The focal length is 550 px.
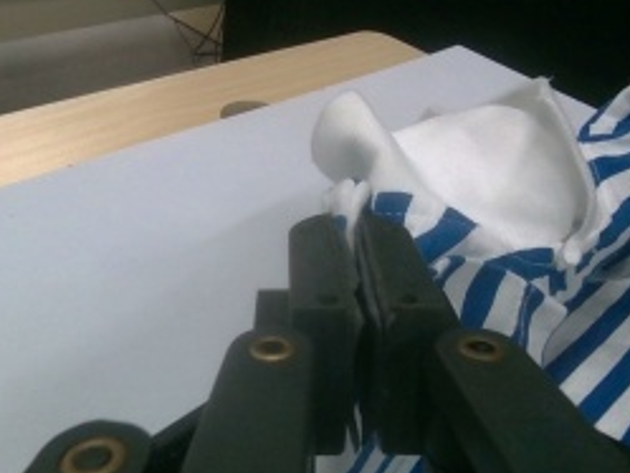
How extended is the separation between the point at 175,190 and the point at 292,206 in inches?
2.44

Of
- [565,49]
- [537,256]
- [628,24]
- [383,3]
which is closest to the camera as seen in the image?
[537,256]

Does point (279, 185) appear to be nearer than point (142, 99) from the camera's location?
Yes

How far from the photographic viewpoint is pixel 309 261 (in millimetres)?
93

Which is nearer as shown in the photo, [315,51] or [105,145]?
[105,145]

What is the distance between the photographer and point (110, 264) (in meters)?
0.240

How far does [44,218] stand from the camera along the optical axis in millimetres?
254

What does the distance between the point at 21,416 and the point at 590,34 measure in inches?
35.24

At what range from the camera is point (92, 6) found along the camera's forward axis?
4.345 ft

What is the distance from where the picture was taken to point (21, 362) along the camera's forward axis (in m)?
0.197

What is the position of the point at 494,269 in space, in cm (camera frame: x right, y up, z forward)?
(4.7, -0.9, 14.5)

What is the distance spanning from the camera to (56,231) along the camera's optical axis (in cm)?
24.9

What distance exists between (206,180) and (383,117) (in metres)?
0.150

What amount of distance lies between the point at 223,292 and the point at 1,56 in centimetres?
165.7

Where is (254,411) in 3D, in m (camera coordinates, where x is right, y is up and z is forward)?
(-0.007, -0.019, 0.060)

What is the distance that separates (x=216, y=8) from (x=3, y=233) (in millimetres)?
1537

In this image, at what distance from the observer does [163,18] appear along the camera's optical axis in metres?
1.707

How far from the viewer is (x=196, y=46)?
5.779 ft

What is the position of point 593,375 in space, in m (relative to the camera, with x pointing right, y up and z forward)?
(0.120, -0.060, 0.242)

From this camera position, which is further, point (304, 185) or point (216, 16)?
point (216, 16)

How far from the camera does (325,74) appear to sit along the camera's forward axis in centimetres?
47.7

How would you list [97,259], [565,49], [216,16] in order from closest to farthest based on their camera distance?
[97,259] < [565,49] < [216,16]

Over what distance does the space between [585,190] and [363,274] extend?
0.117 meters
